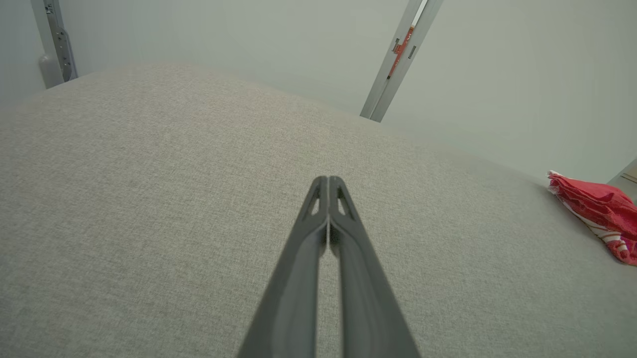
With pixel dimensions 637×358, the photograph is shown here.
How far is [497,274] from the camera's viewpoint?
25.9 cm

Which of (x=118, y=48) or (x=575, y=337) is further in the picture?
(x=118, y=48)

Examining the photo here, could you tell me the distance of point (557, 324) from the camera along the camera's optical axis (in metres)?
0.235

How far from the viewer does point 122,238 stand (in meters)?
0.180

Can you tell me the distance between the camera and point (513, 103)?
2.458 feet

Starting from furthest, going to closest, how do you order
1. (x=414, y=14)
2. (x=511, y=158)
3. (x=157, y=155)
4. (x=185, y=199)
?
1. (x=511, y=158)
2. (x=414, y=14)
3. (x=157, y=155)
4. (x=185, y=199)

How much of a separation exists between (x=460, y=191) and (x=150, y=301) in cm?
39.0

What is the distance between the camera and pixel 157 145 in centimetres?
25.6

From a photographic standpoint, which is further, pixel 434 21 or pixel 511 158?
pixel 511 158

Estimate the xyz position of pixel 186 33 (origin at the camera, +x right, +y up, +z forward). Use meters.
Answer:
(-0.395, 0.415, 0.714)

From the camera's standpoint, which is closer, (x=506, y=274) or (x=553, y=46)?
(x=506, y=274)

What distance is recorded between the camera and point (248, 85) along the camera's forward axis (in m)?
0.447

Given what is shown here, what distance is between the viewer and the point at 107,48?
75.7 cm

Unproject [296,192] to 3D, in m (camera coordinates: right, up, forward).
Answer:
(-0.023, -0.023, 0.262)

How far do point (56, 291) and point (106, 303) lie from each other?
33 millimetres

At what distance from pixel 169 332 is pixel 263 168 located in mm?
167

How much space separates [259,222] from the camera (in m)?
0.222

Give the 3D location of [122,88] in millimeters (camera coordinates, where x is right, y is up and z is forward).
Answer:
(-276, 116, 330)

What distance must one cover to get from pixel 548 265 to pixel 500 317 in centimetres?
14.0

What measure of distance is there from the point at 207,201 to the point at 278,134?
0.143 metres

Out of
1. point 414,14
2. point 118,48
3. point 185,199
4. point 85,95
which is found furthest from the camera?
point 118,48

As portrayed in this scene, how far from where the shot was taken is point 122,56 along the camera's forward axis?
0.770 m

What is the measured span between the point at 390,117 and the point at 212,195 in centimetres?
71.1
